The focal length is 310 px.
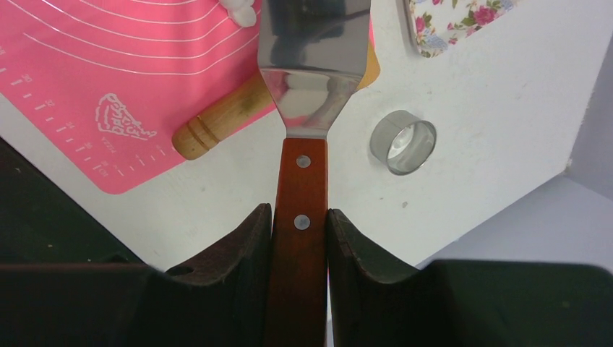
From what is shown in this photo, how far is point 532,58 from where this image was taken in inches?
16.17

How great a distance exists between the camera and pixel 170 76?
0.800ft

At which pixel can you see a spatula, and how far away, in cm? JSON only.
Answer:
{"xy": [308, 72], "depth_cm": 14.2}

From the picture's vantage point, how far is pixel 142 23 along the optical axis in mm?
217

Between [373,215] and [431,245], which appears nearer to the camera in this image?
[373,215]

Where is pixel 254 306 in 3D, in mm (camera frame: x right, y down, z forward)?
(-13, 35, 81)

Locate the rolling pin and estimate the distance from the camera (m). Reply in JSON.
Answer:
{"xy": [217, 119], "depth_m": 0.254}

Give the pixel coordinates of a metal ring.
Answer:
(403, 141)

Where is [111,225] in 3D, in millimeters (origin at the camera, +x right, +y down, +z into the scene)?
(-179, 49, 290)

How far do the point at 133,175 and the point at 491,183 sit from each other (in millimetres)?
544

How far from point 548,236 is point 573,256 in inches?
1.93

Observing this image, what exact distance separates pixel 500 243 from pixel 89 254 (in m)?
0.66

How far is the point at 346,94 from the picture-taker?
0.481 feet

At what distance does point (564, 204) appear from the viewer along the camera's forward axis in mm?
623

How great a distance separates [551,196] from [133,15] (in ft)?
2.55

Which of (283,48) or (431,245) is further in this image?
(431,245)

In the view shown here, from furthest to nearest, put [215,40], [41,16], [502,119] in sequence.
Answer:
[502,119] → [215,40] → [41,16]

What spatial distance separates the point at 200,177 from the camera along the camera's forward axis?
30.4cm

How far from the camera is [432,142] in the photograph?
370 millimetres

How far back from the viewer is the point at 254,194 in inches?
13.41
